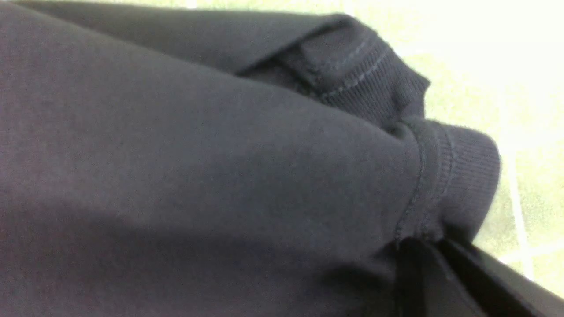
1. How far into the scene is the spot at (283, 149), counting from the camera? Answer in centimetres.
10.7
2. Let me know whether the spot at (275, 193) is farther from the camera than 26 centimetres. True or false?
false
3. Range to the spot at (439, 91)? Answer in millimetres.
133
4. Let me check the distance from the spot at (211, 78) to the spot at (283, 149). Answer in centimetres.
2.9
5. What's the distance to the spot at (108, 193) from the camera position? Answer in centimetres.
10.5
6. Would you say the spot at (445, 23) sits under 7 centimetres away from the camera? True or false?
false
